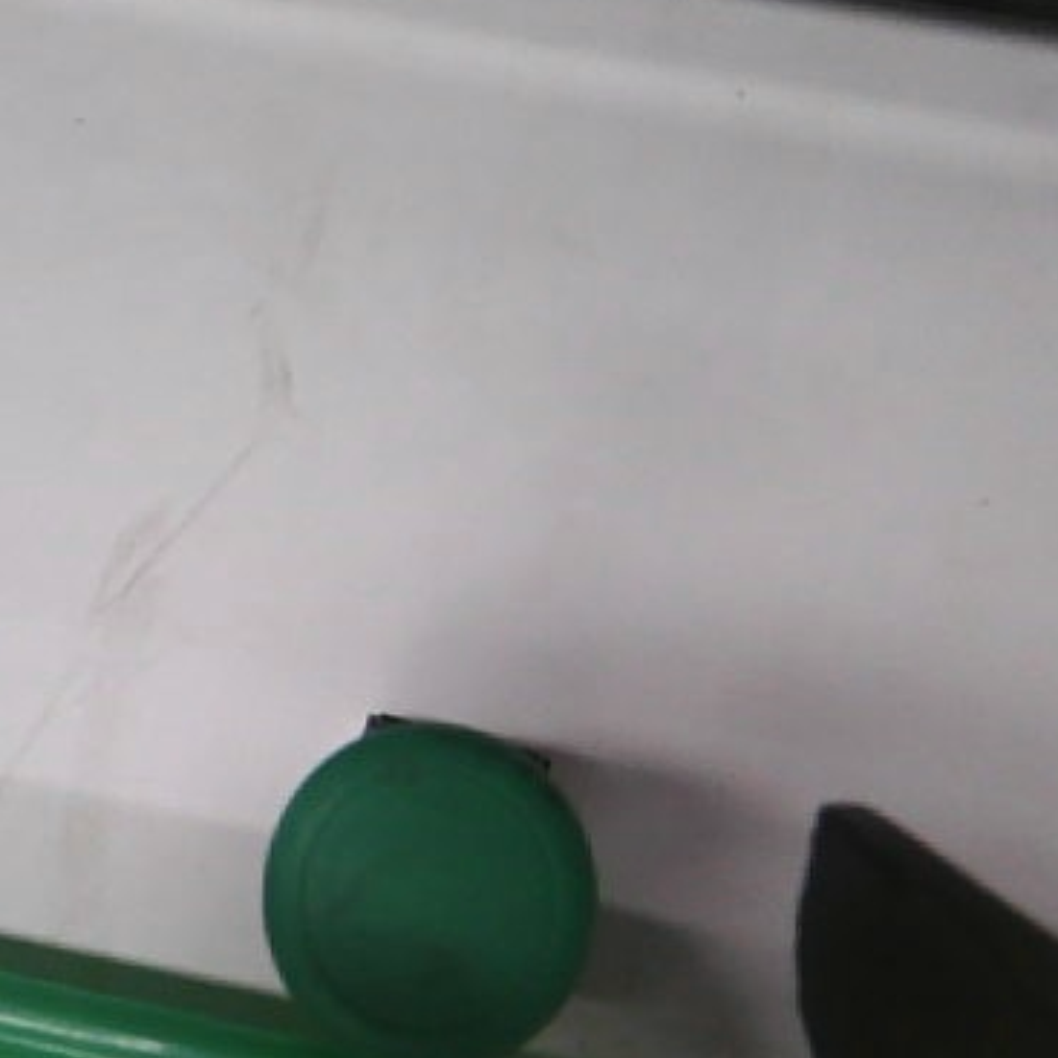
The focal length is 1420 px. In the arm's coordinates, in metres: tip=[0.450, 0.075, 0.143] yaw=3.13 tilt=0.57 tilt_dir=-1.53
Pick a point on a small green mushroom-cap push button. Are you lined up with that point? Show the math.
Small green mushroom-cap push button: pixel (428, 874)
Spot straight below the gripper: (404, 910)
Offset right in the picture ≈ 0.003 m
Offset up in the picture ≈ 0.003 m
Picture right, in the arm's axes = (cos(yaw), sin(yaw)) = (cos(3.13), sin(3.13)) = (-1.000, 0.012)
Picture up, in the arm's axes = (-sin(yaw), cos(yaw)) = (-0.012, -1.000)
Move = offset right * picture right + offset up * picture up = 0.003 * (-1.000, 0.012) + 0.003 * (-0.012, -1.000) = (-0.003, -0.003) m
Goal = tip + move = (0.450, 0.075) + (-0.003, -0.003) = (0.447, 0.072) m
Distance to move = sqrt((-0.003)^2 + (-0.003)^2) = 0.004 m
Lined up (within 0.02 m)? 0.004 < 0.02, so yes
